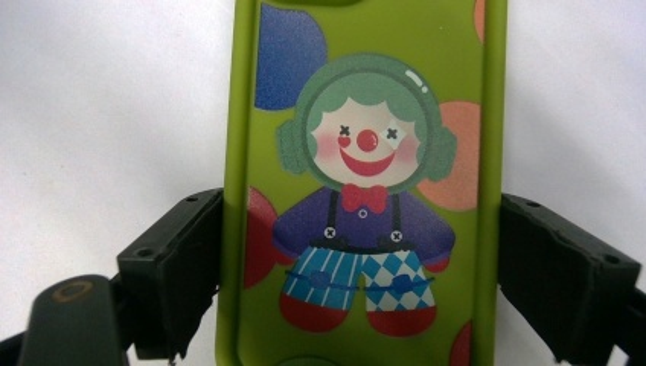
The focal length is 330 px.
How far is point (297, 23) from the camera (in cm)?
8.3
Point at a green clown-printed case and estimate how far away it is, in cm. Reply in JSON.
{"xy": [361, 185], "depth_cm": 8.1}
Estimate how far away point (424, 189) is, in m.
0.080
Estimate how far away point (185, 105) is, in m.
0.103
